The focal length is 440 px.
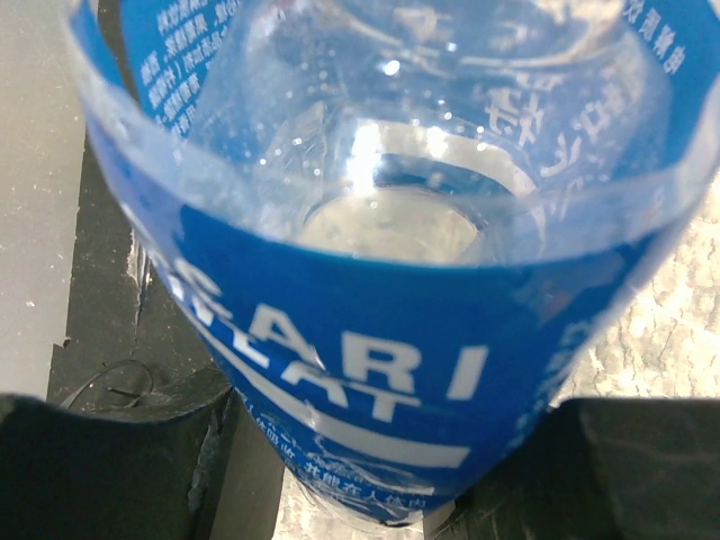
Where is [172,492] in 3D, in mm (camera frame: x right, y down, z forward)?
(-21, 24, 48)

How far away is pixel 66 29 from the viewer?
0.265m

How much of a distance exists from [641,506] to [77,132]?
327 millimetres

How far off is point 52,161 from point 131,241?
3.02 inches

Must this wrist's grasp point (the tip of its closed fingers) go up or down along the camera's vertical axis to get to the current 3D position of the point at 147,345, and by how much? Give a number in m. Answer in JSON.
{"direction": "down", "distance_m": 0.029}

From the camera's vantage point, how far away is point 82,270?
0.274 m

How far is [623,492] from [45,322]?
0.341 m

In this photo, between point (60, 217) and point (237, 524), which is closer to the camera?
point (237, 524)

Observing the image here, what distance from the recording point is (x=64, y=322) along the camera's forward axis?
0.280 meters

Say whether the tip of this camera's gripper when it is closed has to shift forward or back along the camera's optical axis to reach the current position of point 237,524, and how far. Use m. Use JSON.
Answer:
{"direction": "back", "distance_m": 0.081}

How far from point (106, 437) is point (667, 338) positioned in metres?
0.236

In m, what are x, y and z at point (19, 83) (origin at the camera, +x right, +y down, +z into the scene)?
(-0.222, -0.117, 0.278)

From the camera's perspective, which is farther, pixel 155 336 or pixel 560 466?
pixel 155 336

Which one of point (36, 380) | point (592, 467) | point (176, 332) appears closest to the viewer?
point (592, 467)

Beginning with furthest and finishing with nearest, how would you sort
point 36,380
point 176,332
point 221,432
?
point 36,380
point 176,332
point 221,432

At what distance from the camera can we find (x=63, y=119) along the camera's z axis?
0.892ft

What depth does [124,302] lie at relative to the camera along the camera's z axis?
10.57 inches

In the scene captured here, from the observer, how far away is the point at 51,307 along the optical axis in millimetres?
282

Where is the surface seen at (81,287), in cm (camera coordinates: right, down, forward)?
(-18.0, 1.2, 27.5)

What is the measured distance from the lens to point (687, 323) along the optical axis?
204 millimetres

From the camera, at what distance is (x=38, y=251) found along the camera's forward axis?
28.2 cm

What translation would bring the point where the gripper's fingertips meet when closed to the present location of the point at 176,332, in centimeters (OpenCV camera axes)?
(-11.0, 2.0, 11.4)

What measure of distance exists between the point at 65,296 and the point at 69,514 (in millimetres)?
300

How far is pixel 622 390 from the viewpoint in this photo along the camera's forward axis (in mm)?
212

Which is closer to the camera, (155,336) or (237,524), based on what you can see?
(237,524)

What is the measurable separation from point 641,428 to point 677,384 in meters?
0.219

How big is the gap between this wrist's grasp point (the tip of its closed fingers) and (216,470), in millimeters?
96
